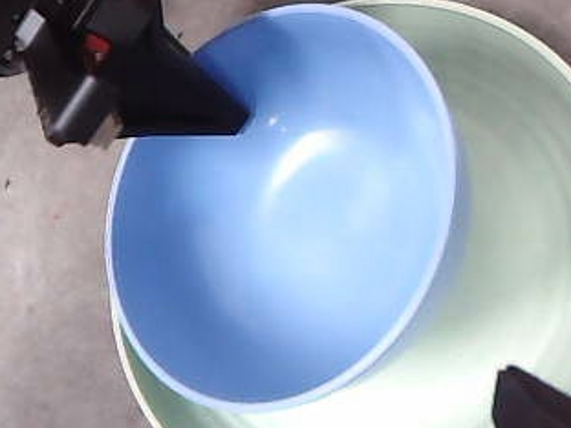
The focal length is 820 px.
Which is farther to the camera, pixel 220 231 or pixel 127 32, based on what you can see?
pixel 220 231

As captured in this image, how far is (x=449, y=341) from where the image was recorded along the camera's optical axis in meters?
0.304

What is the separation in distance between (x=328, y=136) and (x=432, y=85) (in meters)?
0.074

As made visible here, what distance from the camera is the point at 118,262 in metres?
0.303

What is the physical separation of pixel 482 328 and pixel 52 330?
0.656ft

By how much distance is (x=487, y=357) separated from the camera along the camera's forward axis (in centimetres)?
29.5

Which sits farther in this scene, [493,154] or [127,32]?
[493,154]

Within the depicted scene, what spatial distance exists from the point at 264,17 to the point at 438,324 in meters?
0.128

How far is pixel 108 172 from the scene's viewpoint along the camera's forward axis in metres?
0.401

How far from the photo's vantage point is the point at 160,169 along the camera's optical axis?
1.056 feet

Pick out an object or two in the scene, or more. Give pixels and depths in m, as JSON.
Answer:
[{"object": "bowl", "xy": [284, 211], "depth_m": 0.333}]

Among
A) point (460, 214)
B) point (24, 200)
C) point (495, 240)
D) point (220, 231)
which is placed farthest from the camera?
point (24, 200)

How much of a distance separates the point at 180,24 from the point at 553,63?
7.58 inches

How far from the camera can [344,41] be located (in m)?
0.287

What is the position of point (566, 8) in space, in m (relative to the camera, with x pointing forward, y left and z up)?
(0.328, -0.106, 0.079)

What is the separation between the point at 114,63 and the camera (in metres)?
0.274

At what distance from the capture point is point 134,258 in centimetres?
30.9

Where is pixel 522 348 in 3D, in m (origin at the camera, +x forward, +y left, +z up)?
(0.291, -0.079, -0.045)
